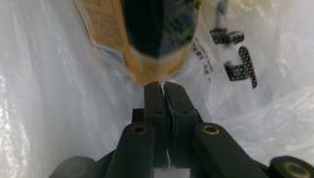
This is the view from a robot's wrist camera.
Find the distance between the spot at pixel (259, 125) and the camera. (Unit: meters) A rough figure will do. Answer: 0.11 meters
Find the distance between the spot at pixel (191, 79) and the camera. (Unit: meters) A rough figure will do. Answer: 0.12 meters
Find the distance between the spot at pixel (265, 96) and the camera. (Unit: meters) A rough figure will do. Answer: 0.12 meters
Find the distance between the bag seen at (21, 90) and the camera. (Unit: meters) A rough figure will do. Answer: 0.12 meters
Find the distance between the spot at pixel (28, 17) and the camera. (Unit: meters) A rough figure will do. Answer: 0.13 meters
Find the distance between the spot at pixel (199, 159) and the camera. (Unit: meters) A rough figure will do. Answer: 0.07 meters
